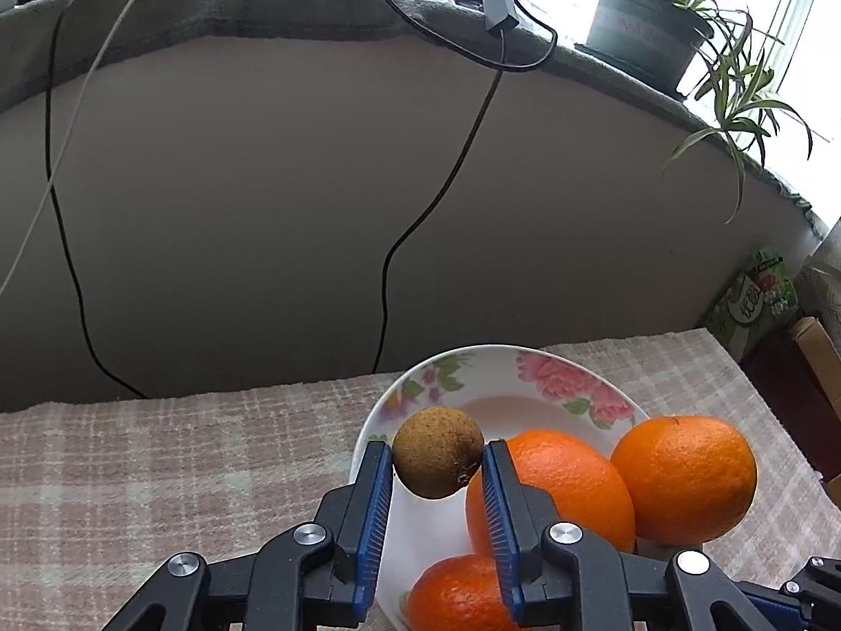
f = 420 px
Q1. Trimming the picture from its left side, which would disappear sooner: the brown kiwi or the potted plant? Answer in JSON.
A1. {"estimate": "the brown kiwi"}

Q2. If an editor dragged the two together until they overlapped, respecting occlusion by depth, which of the potted plant or the brown kiwi would stay fully visible? Answer in JSON.
A2. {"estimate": "the brown kiwi"}

Q3. In a nearest-first ordering of the brown kiwi and the potted plant by distance from the camera, would placing the potted plant first be wrong or correct? Answer in JSON.
A3. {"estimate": "wrong"}

Q4. A curtain drawn sideways across the camera's view hides the brown kiwi sooner than the potted plant. Was it drawn from the right or left? Answer in JSON.
A4. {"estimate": "left"}

Q5. If you crop this photo from the bottom edge upward, is the brown kiwi the last of the two to be cut away, compared with the potted plant? Answer in JSON.
A5. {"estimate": "no"}

Q6. Turn the image a quarter turn counterclockwise. Which of the potted plant or the brown kiwi would then be further right? Answer in JSON.
A6. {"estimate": "the brown kiwi"}

